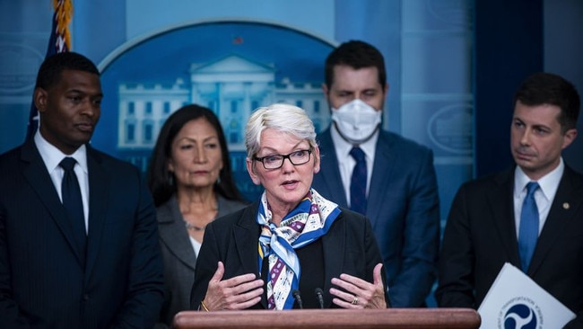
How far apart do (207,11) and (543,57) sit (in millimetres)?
1908

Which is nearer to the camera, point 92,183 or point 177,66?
point 92,183

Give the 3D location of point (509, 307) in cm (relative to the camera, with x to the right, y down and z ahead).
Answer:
(98, 64, 873)

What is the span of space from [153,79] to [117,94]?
225 millimetres

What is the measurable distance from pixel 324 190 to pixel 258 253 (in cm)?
305

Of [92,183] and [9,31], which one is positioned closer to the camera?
[92,183]

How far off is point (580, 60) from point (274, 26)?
68.3 inches

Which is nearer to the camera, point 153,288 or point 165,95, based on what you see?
point 153,288

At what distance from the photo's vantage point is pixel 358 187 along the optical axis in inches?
378

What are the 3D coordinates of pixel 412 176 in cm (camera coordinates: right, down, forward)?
(59, 6, 960)

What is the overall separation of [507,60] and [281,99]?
131 cm

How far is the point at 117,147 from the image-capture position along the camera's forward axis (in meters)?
11.0

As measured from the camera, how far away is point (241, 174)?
11.2 meters

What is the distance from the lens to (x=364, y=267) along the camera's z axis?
6535mm

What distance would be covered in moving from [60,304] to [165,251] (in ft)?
4.18

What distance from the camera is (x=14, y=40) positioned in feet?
35.4

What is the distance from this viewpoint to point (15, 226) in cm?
817

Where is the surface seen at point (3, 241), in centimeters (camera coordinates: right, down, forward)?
(-120, 32, 812)

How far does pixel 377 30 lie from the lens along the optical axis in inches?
436

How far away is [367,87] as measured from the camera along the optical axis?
966 cm

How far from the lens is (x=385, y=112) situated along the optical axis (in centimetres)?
1106
